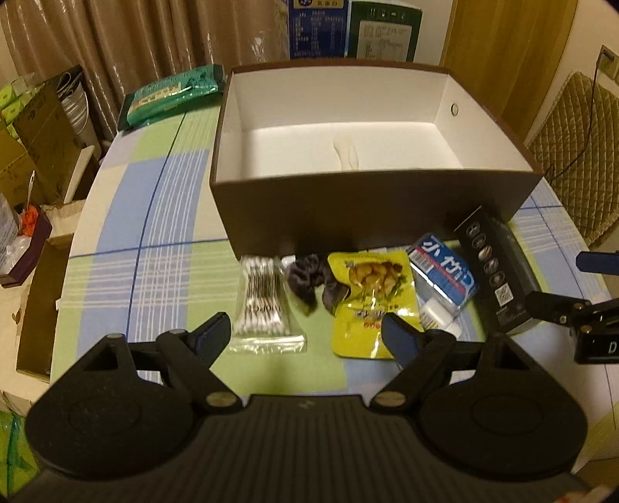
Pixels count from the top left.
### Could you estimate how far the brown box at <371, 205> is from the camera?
Approximately 0.246 m.

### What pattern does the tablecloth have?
The tablecloth has a plaid pattern of pale blue, green and cream with dark blue lines.

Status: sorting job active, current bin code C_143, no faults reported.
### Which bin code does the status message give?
C_143

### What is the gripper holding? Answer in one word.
Nothing

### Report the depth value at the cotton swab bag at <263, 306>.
Approximately 0.257 m.

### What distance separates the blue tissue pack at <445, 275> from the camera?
Approximately 0.264 m.

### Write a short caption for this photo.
Robot gripper facing a box and small items

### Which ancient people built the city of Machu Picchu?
Machu Picchu was built by the Inca in the fifteenth century.

